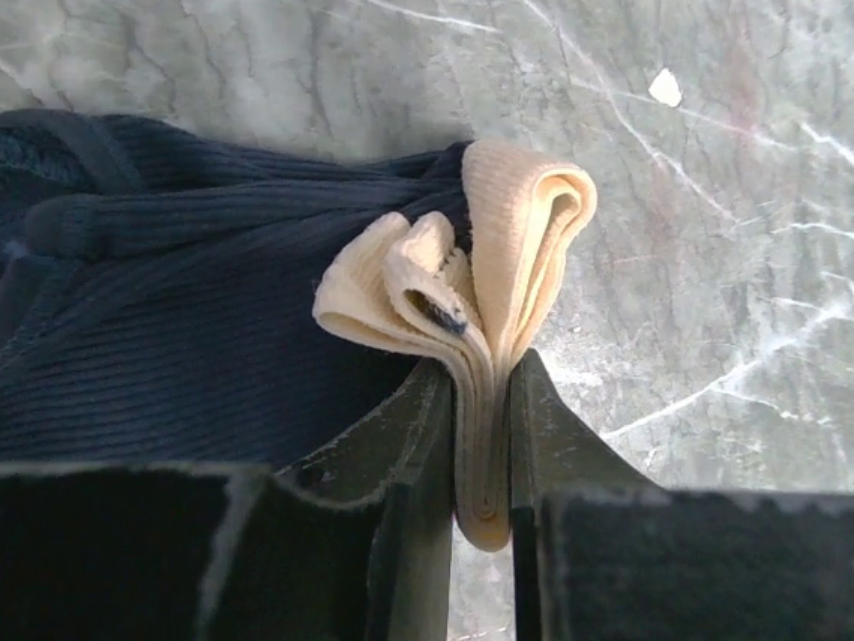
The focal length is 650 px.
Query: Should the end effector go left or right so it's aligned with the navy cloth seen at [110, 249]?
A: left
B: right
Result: A
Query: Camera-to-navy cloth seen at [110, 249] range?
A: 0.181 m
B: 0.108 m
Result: B
